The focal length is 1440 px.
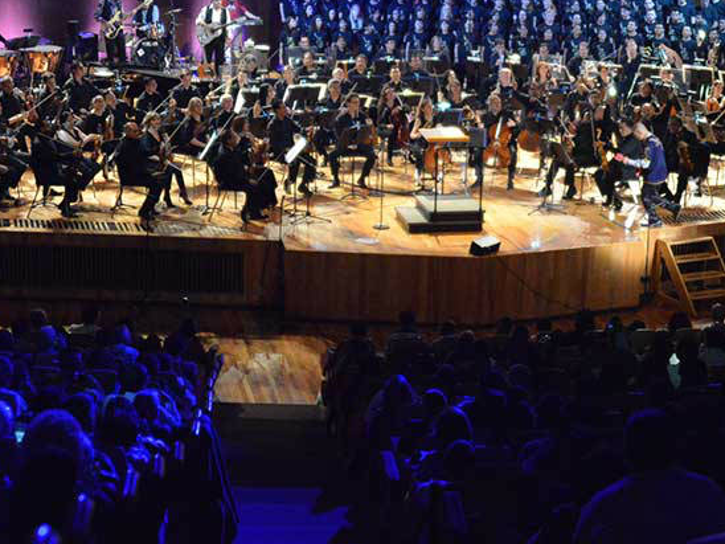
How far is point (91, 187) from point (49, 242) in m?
1.97

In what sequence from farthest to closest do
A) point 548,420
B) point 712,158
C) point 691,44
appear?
point 691,44 → point 712,158 → point 548,420

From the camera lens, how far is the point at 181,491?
6.28 metres

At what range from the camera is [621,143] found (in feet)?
46.7

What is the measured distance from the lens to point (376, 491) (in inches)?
289

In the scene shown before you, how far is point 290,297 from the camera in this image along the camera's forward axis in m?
13.7

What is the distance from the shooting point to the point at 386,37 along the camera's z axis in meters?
21.4

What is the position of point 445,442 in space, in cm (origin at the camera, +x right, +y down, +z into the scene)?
(35, 72, 619)

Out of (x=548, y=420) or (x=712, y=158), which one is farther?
(x=712, y=158)

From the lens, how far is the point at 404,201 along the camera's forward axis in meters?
15.4

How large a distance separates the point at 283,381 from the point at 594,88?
6456mm

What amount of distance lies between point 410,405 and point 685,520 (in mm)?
3548

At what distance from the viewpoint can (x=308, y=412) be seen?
11.2 meters

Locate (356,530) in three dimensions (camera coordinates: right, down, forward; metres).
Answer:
(-0.03, 1.31, 7.44)

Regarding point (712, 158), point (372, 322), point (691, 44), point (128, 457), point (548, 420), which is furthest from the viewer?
point (691, 44)

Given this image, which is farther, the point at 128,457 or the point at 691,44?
the point at 691,44

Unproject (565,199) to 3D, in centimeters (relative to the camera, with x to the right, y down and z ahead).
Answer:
(221, -79, 1562)

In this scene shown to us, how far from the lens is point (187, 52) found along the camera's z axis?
23716 mm

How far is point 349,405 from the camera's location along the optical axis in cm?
919

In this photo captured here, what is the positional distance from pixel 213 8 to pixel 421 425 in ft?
47.8

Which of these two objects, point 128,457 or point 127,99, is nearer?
point 128,457

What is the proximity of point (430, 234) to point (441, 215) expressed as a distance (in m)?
0.23

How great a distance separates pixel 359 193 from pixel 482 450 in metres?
10.2
